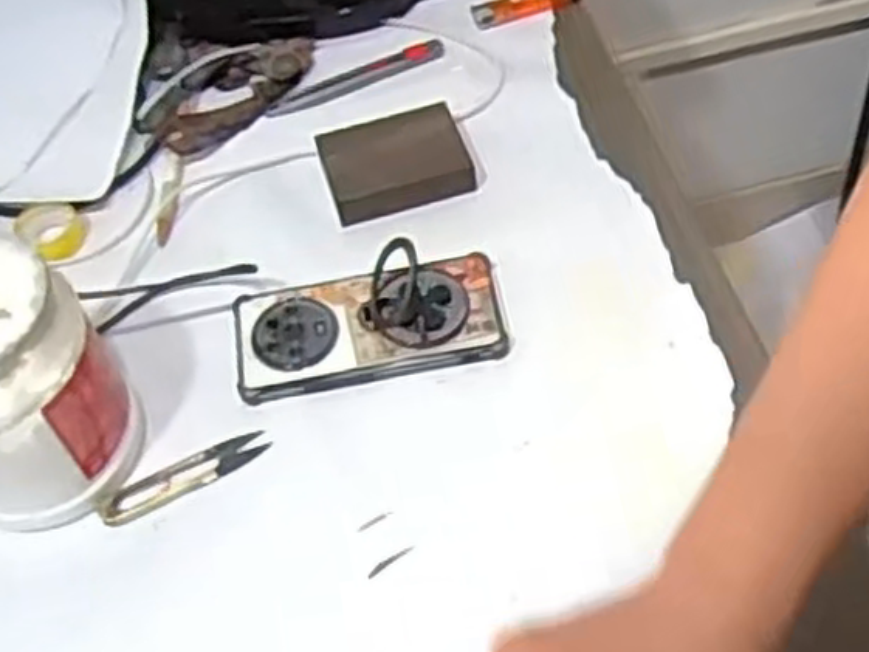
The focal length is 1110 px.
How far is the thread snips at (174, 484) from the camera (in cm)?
65.8
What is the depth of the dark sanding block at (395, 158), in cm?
81.8
